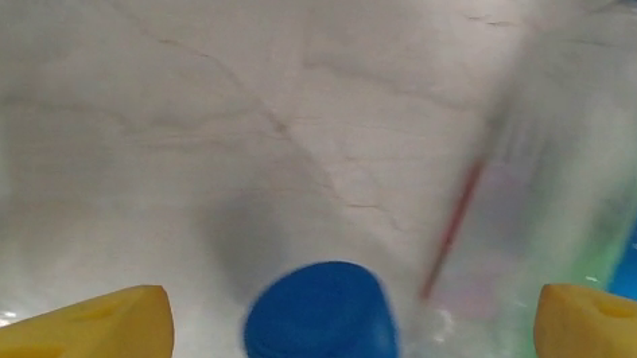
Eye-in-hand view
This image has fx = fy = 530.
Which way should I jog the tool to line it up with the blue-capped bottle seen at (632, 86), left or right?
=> right
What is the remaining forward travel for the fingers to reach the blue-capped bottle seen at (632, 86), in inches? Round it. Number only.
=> 3
